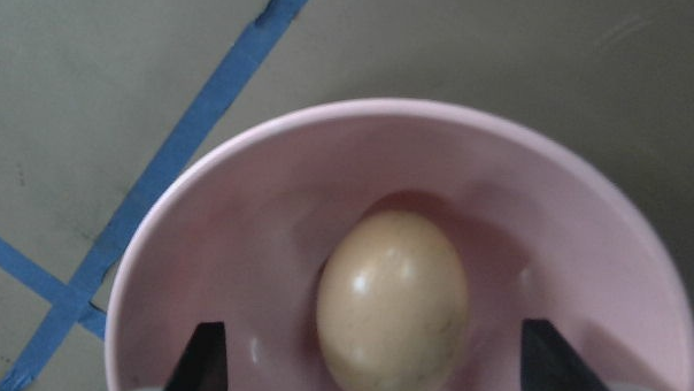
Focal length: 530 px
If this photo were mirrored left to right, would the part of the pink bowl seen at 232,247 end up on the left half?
No
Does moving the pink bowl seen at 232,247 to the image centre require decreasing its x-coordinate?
No
